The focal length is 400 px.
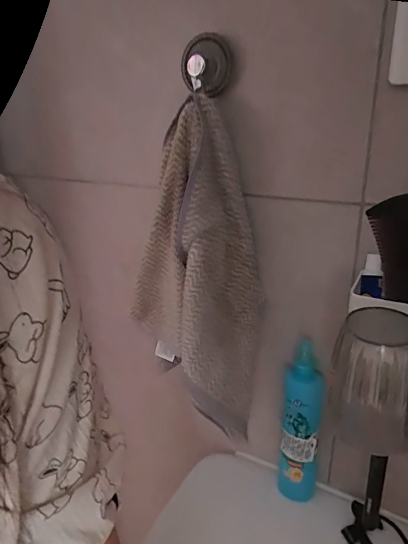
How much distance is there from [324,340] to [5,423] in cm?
32.0

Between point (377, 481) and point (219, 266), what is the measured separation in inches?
10.18

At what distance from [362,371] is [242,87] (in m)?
0.284

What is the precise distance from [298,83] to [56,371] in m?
0.255

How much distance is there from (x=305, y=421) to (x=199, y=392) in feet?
0.419

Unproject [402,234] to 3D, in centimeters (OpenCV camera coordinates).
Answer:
(15.2, -2.8, 31.0)

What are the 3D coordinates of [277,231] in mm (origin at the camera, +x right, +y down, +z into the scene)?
(79, -43, 432)

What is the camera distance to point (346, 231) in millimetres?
390

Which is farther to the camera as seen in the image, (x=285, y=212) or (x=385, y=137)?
(x=285, y=212)

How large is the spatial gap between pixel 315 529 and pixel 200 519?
131 millimetres

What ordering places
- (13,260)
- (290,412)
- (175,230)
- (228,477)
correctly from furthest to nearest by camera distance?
(228,477) → (290,412) → (175,230) → (13,260)

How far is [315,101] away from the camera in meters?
0.296

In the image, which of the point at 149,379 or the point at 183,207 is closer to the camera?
the point at 183,207

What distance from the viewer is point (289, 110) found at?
1.126 feet

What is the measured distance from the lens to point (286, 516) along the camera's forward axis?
1.565ft

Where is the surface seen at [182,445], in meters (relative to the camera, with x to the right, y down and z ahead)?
(-0.031, 0.252, 0.589)

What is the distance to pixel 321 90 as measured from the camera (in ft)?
0.902

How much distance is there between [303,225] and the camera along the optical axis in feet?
1.361

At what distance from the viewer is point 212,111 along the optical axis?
1.257 ft

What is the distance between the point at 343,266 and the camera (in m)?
0.382

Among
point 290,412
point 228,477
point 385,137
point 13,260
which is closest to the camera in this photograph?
point 13,260

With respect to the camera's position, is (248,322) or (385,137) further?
(248,322)

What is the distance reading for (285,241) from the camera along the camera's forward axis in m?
0.433
